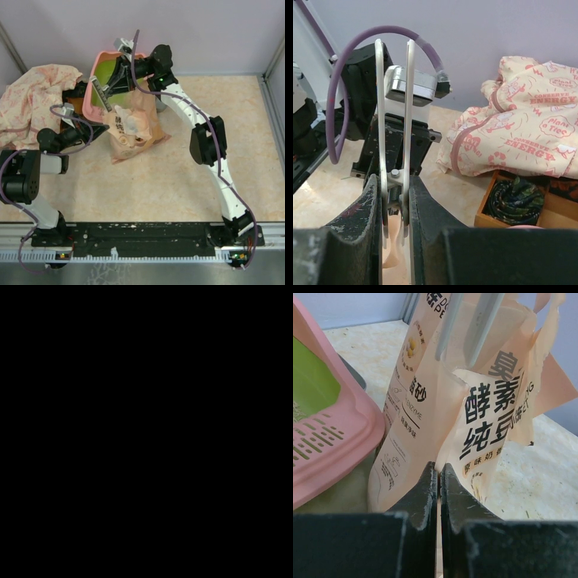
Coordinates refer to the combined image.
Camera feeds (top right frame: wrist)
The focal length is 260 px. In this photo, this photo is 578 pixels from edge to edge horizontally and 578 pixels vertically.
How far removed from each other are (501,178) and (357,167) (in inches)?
10.63

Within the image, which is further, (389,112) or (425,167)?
(425,167)

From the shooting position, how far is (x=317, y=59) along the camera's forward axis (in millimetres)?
330

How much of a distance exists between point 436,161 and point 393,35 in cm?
35.3

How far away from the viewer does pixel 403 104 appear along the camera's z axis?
0.267m

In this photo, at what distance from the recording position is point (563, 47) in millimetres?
534

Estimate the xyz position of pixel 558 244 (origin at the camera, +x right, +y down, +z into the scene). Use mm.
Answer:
(16, 13, 34)

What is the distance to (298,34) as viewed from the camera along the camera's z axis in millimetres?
312

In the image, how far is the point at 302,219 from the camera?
0.468 m

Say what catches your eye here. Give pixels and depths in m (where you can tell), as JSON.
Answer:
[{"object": "scoop", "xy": [392, 244]}, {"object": "cardboard box", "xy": [570, 216], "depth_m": 0.455}, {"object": "cloth", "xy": [559, 131], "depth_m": 0.393}]

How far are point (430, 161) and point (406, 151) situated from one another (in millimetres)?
430

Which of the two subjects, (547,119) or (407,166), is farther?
(547,119)

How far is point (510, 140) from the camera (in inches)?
16.64

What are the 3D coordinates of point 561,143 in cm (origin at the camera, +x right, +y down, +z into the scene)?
(18.0, 0.1, 38.9)

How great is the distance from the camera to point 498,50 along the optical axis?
585mm

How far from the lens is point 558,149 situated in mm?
391

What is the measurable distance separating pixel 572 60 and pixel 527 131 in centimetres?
23.4

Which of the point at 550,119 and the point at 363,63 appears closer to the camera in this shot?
the point at 363,63
